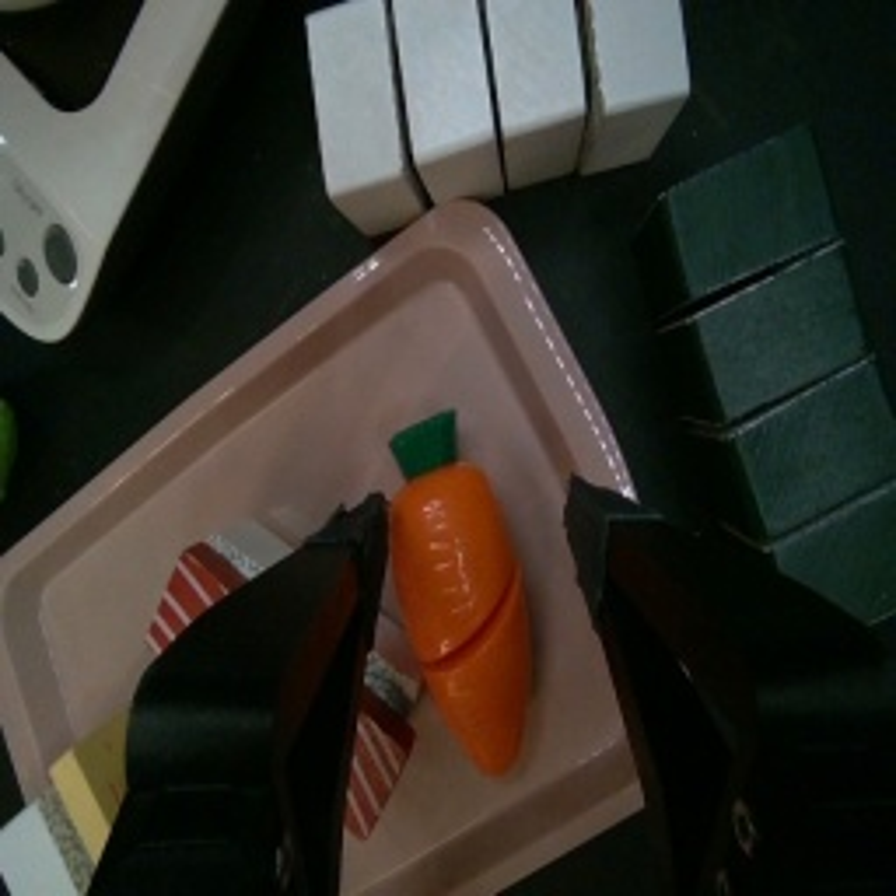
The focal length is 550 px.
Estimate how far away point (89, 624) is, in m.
0.182
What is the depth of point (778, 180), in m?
0.120
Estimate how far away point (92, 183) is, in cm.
14.7
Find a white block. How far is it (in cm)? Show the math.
Pixel: (635, 47)
Endpoints: (594, 86), (689, 88)
Apparent size = sqrt((689 - 594)^2 + (88 - 86)^2) = 95 px
Physical size ≈ 2.0 cm
Distance from the camera = focal length * physical size / apparent size = 550 * 2.0 / 95 = 11.6 cm
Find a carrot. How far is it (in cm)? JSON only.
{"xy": [460, 579], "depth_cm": 12.9}
